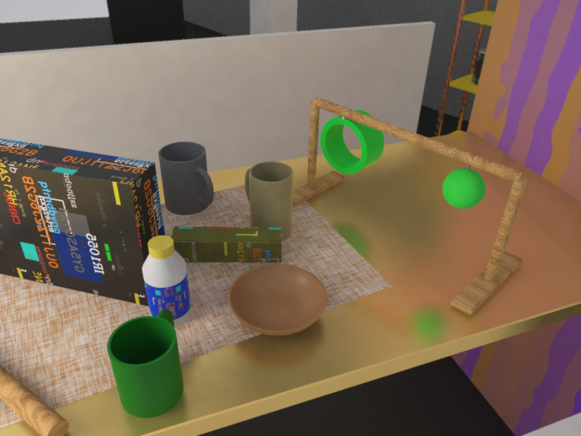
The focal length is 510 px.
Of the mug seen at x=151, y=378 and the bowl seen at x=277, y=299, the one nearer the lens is the mug.
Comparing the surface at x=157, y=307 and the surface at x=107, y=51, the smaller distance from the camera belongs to the surface at x=157, y=307.
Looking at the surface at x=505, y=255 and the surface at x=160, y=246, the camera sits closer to the surface at x=160, y=246.
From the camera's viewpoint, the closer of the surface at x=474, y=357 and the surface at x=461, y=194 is the surface at x=461, y=194.
